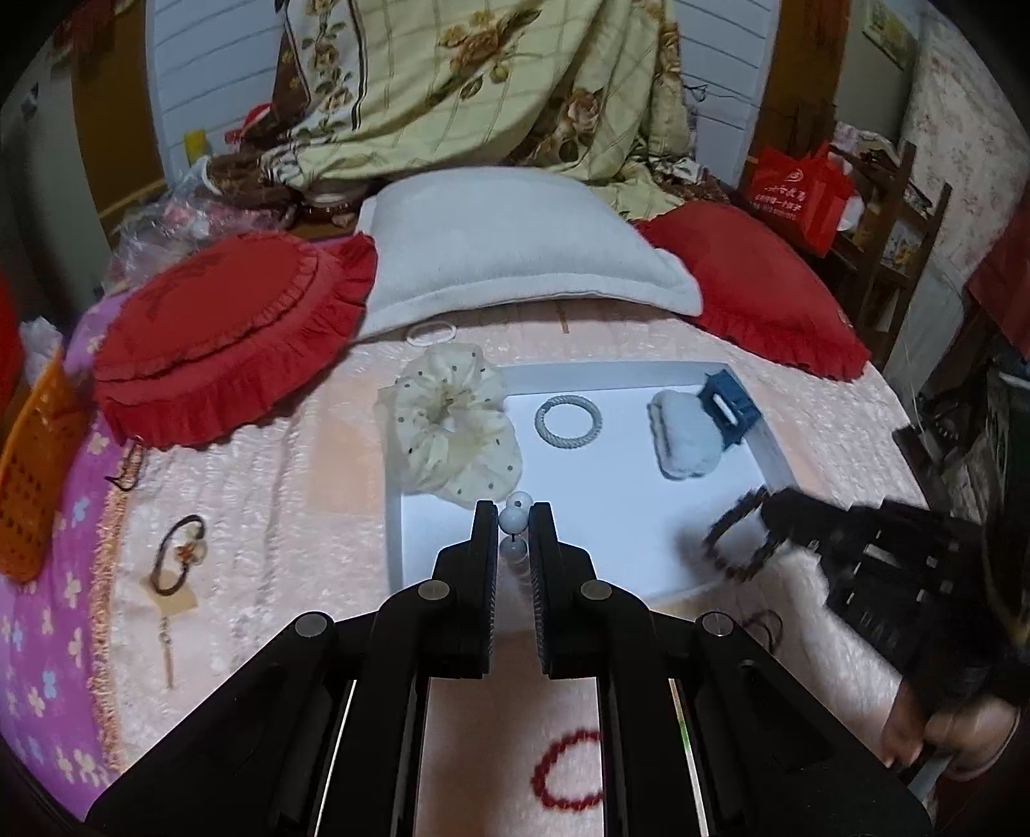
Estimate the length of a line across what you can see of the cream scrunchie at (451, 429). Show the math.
Actual size ≈ 8.7 cm
Edge pixels: (396, 442), (507, 414)
Size in the image = √((507 - 396)² + (442 - 414)²) = 114 px
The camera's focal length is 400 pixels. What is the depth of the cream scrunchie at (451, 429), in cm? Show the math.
Depth = focal length · actual size / size in the image = 400 · 8.7 / 114 = 30.5 cm
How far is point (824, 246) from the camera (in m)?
0.770
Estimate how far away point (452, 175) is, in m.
0.448
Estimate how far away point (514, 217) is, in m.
0.389
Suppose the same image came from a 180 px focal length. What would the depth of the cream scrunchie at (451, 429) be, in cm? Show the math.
Depth = focal length · actual size / size in the image = 180 · 8.7 / 114 = 13.7 cm
